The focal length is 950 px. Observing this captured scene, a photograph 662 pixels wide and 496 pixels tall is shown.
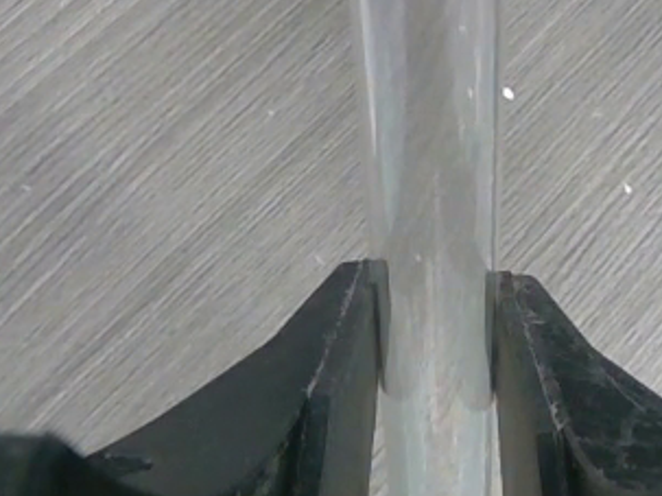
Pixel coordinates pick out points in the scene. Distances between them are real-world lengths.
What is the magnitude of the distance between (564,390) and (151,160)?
0.305 metres

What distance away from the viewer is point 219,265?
0.369 meters

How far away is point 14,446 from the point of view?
36 millimetres

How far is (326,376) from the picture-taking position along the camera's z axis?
0.097 metres

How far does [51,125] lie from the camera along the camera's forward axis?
381 mm

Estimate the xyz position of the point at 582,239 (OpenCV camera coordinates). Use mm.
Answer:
(101, -3, 368)

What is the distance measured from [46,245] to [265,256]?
0.082 m

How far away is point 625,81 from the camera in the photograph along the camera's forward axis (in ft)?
1.247

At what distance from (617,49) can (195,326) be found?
205 mm

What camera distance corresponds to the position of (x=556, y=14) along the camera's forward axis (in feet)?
1.268

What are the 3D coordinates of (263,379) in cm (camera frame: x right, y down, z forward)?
(-0.6, 1.3, 9.7)

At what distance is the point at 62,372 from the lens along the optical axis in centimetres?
36.2

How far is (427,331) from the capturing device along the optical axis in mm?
134

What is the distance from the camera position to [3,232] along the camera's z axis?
14.68 inches

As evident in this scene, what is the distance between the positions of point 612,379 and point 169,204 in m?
0.296

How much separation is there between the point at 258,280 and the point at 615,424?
290mm

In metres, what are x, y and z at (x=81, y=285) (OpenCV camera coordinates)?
(-0.091, 0.013, 0.368)
